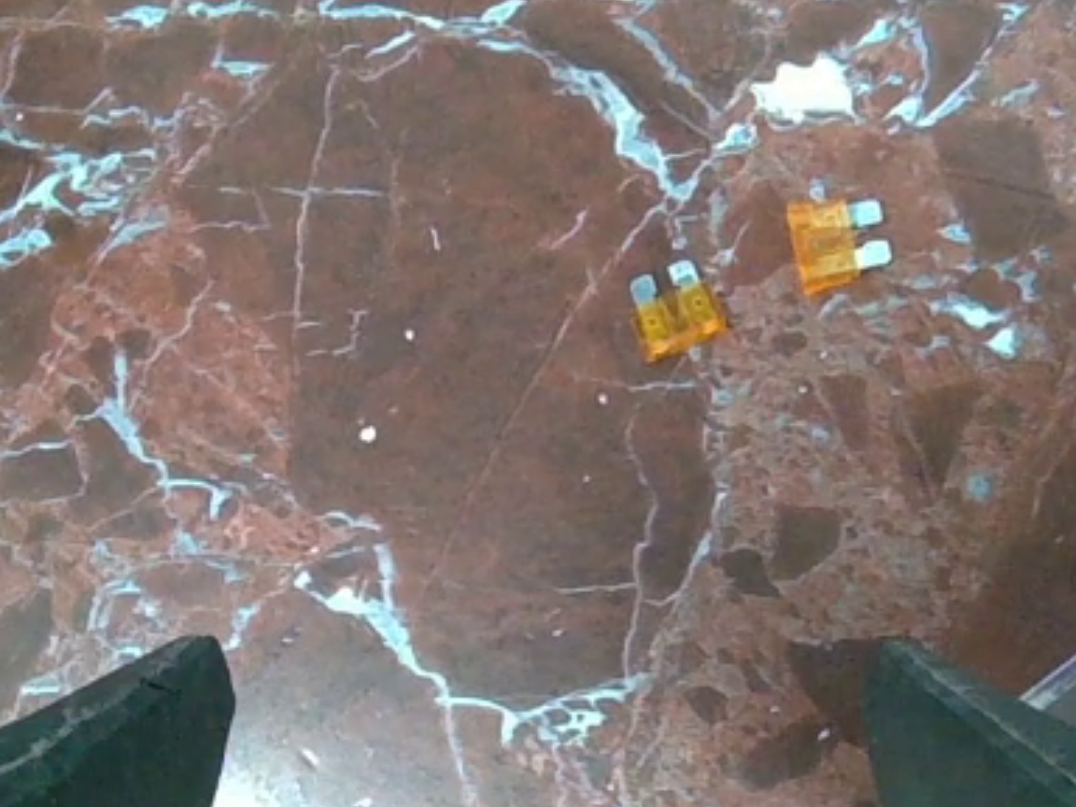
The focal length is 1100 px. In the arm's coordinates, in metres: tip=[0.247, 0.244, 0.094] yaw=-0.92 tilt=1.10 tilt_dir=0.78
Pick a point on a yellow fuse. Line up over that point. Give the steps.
Yellow fuse: at (828, 253)
Where the gripper would land: (621, 693)
Gap right in the image ~ 0.046 m
Gap up in the image ~ 0.090 m
Image right, in the arm's axes = (cos(yaw), sin(yaw)) = (cos(-0.92), sin(-0.92)) = (0.606, -0.796)
Image up, in the arm's axes = (-sin(yaw), cos(yaw)) = (0.796, 0.606)
Move = gap right * image right + gap up * image up = 0.046 * (0.606, -0.796) + 0.090 * (0.796, 0.606) = (0.100, 0.018) m
Target = tip + move = (0.247, 0.244) + (0.100, 0.018) = (0.347, 0.262) m
Distance to move = sqrt(0.100**2 + 0.018**2) = 0.102 m
Lined up before moving (within 0.02 m)? 0.102 >= 0.02, so no
